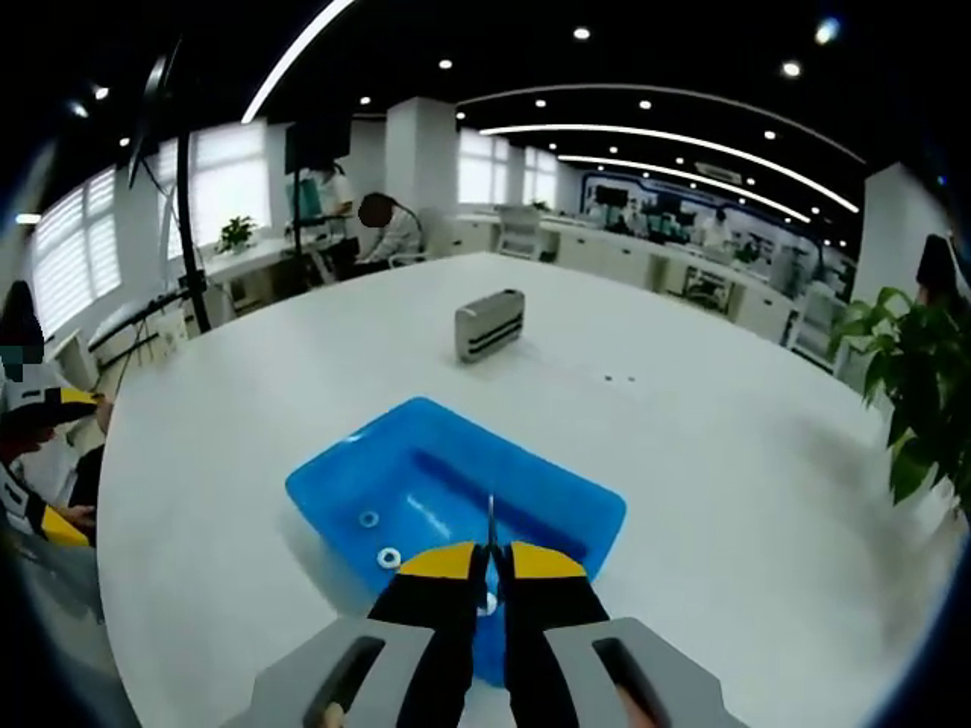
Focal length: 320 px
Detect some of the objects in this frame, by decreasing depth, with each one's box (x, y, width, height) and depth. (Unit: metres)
computer monitor: [595, 185, 35, 23]; 4.328 m
computer monitor: [655, 193, 26, 22]; 4.070 m
white office chair: [496, 205, 47, 56]; 2.671 m
green potted plant: [217, 217, 39, 36]; 1.972 m
silver metal box: [455, 290, 70, 72]; 0.376 m
blue plastic tray: [287, 397, 340, 289]; 0.238 m
white ring: [376, 548, 25, 22]; 0.177 m

